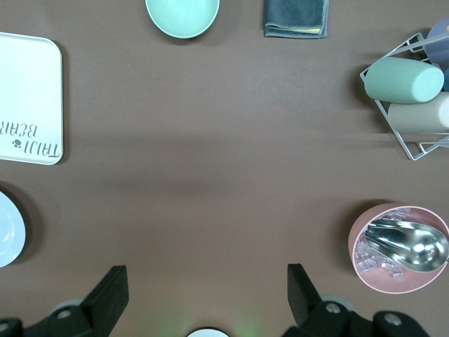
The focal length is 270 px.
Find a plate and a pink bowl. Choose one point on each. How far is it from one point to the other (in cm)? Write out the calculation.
Plate: pixel (30, 59), depth ≈ 56.1 cm
Pink bowl: pixel (377, 279), depth ≈ 59.7 cm
Difference in the image plane ≈ 88.1 cm
Depth difference = 59.7 - 56.1 = 3.6 cm
Distance = √(difference in the image plane² + depth difference²) = √(88.1² + 3.6²) = 88.2 cm
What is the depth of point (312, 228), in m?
0.636
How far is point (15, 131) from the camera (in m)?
0.595
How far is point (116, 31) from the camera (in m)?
0.550
